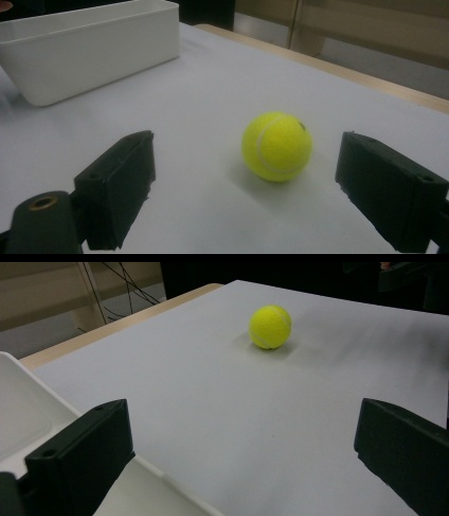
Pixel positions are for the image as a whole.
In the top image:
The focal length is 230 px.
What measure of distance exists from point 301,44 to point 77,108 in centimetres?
189.9

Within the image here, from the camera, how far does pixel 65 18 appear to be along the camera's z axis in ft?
1.201

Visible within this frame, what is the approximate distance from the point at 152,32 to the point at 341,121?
1.090ft

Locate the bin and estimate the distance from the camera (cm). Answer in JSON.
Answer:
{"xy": [96, 47], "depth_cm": 33.5}

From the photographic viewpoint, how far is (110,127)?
0.972 ft

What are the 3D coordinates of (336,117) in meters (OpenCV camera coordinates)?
(0.159, -0.013, 0.320)

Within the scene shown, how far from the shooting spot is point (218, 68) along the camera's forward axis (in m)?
0.431

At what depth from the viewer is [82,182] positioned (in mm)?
61

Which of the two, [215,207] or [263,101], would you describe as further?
[263,101]

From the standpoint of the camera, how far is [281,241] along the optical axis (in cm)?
19.1

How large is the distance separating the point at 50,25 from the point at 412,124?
553 millimetres

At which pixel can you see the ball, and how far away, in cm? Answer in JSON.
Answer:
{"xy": [277, 146], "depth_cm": 19.6}

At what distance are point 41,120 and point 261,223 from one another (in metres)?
0.309

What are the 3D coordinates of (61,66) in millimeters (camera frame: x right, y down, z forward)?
(-222, -85, 314)

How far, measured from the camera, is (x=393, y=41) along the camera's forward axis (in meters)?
1.386

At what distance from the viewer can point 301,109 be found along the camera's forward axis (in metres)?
0.334

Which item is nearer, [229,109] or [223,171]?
[223,171]

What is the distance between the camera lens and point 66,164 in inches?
9.77
